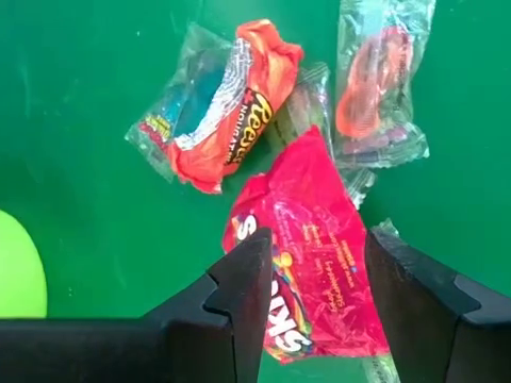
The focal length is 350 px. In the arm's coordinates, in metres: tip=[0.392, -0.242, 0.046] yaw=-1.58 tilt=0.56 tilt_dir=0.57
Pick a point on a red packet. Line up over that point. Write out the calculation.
Red packet: at (308, 255)
Going straight down, the gripper lands at: (343, 245)
Gap right in the image ≈ -0.014 m
Gap up in the image ≈ -0.004 m
Image right, in the arm's axes = (cos(yaw), sin(yaw)) = (cos(-1.58), sin(-1.58)) = (-0.009, -1.000)
Image up, in the arm's axes = (-sin(yaw), cos(yaw)) = (1.000, -0.009)
Move = gap right × image right + gap up × image up = -0.014 × (-0.009, -1.000) + (-0.004) × (1.000, -0.009) = (-0.004, 0.014) m
Goal = tip + move = (0.392, -0.242) + (-0.004, 0.014) = (0.388, -0.228) m
Length of the move = √((-0.004)² + 0.014²) = 0.015 m
Lined up already (within 0.02 m)? 0.015 < 0.02, so yes
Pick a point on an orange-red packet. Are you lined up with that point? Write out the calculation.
Orange-red packet: at (234, 106)
Going straight down, the gripper lands at: (343, 245)
Gap right in the image ≈ -0.046 m
Gap up in the image ≈ 0.058 m
Image right, in the arm's axes = (cos(yaw), sin(yaw)) = (cos(-1.58), sin(-1.58)) = (-0.009, -1.000)
Image up, in the arm's axes = (-sin(yaw), cos(yaw)) = (1.000, -0.009)
Move = gap right × image right + gap up × image up = -0.046 × (-0.009, -1.000) + 0.058 × (1.000, -0.009) = (0.058, 0.045) m
Goal = tip + move = (0.392, -0.242) + (0.058, 0.045) = (0.450, -0.197) m
Length of the move = √(0.058² + 0.045²) = 0.073 m
Lined up (within 0.02 m)? 0.073 ≥ 0.02, so no
